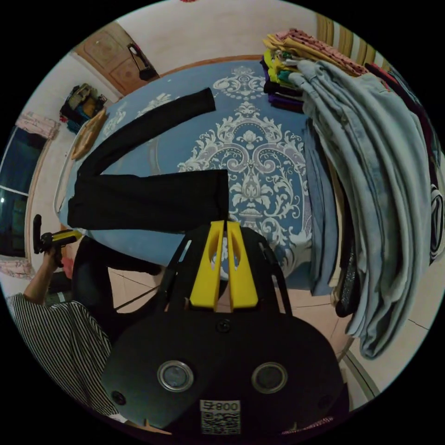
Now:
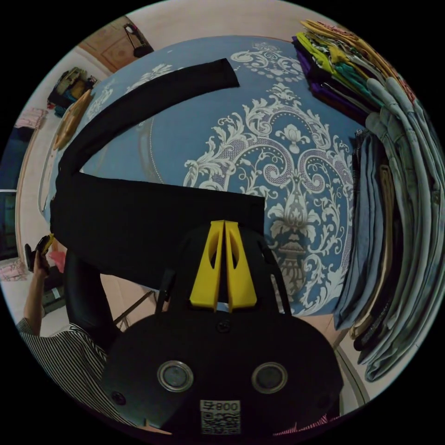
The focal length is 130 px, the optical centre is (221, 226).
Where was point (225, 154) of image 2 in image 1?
[202, 156]
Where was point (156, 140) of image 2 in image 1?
[160, 152]
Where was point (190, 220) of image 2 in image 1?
[179, 199]
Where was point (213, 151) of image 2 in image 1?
[195, 155]
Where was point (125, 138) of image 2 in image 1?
[138, 151]
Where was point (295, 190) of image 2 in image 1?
[250, 173]
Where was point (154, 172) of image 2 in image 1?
[158, 170]
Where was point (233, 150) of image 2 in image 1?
[208, 154]
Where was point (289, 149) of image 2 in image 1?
[246, 147]
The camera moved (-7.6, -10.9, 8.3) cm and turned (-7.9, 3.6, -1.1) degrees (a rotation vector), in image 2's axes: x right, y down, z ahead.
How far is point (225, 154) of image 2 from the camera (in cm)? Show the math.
In image 1: (202, 156)
Lens distortion: too large to triangulate
Estimated depth: about 22.0 cm
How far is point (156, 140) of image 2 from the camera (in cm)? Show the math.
In image 1: (160, 152)
Lens distortion: too large to triangulate
Estimated depth: about 24.1 cm
